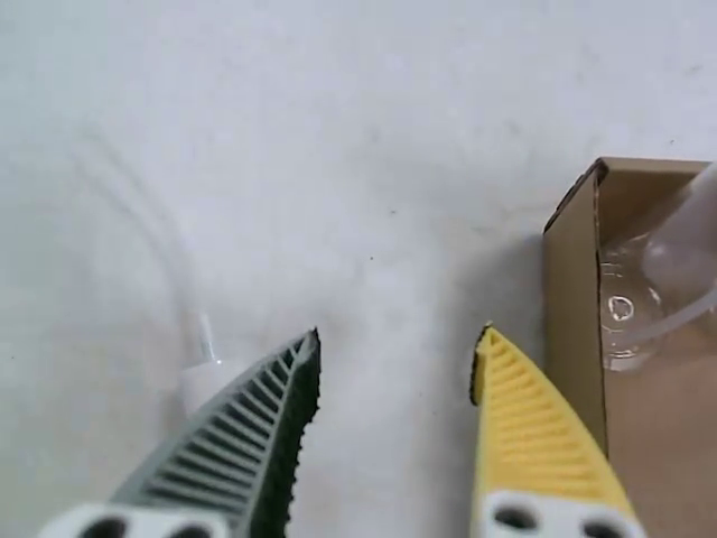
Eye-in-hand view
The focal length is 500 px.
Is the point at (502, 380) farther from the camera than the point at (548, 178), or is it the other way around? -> The point at (548, 178).
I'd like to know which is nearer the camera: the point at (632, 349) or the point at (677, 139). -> The point at (632, 349).
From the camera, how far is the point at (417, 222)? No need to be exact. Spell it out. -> Twenty centimetres.
